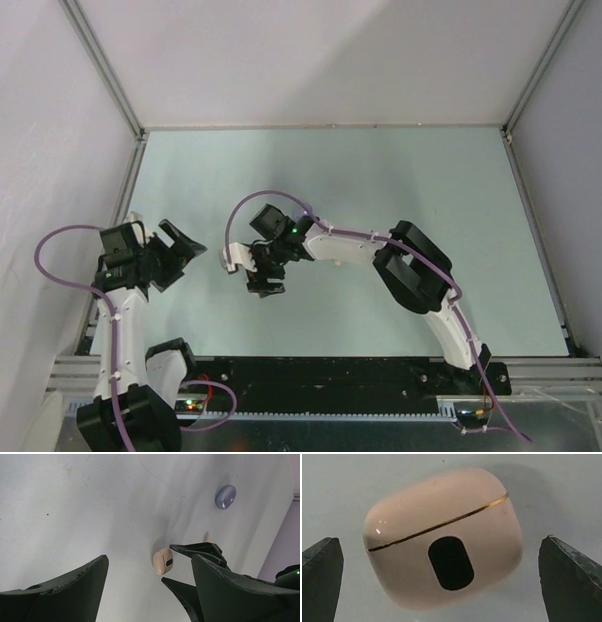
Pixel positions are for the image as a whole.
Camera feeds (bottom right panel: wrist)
- Does the cream-beige charging case located at column 444, row 538 measure less than 2.3 cm from side to side?
- nope
